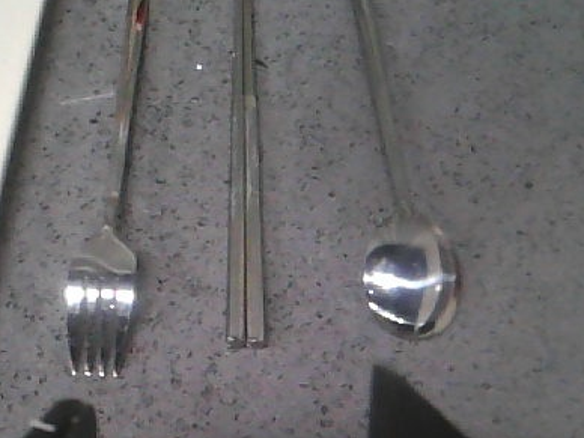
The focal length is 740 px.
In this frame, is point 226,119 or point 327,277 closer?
point 327,277

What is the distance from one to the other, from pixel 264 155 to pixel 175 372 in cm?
10.1

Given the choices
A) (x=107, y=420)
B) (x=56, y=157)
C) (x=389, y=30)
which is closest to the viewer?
(x=107, y=420)

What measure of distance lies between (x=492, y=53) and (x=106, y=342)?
220 mm

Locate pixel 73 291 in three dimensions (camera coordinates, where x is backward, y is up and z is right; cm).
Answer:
(-26.6, -2.6, -8.0)

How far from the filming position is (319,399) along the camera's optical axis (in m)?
0.259

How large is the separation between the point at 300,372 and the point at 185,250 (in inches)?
2.51

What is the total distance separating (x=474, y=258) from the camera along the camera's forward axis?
297 millimetres

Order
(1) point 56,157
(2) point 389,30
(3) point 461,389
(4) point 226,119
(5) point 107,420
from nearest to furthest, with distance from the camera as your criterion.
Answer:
(5) point 107,420 < (3) point 461,389 < (1) point 56,157 < (4) point 226,119 < (2) point 389,30

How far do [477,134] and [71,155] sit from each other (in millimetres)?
172

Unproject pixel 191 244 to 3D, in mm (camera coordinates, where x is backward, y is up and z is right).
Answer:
(-283, -10, -39)

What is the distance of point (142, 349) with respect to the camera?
0.259 metres

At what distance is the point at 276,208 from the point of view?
0.974ft

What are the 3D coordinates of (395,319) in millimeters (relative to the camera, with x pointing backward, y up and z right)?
(-278, -37, 38)

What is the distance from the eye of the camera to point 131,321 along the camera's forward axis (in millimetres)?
265

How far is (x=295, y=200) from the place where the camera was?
300mm

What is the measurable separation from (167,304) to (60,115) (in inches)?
3.87

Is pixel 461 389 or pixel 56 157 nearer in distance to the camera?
pixel 461 389

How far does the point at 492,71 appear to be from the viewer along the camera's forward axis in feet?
1.143

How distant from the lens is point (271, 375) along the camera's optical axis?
261mm

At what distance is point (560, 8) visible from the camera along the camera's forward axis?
1.231ft

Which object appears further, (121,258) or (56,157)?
(56,157)

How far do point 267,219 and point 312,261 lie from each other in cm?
2.5
